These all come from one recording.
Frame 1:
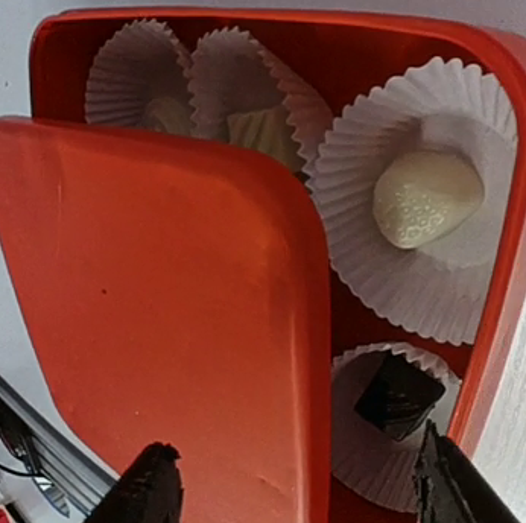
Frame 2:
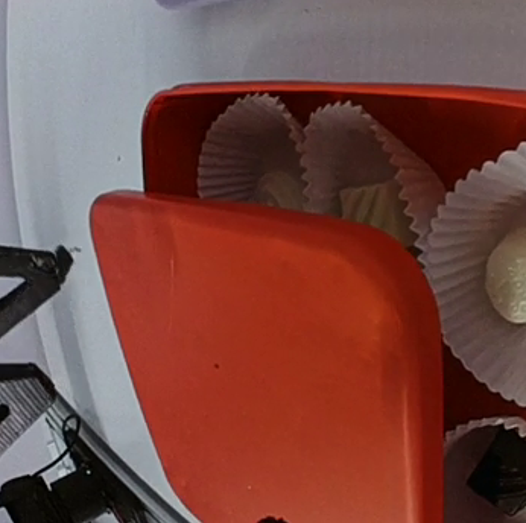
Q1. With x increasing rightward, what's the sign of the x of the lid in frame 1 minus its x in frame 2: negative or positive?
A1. negative

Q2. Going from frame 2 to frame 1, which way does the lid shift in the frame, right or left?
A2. left

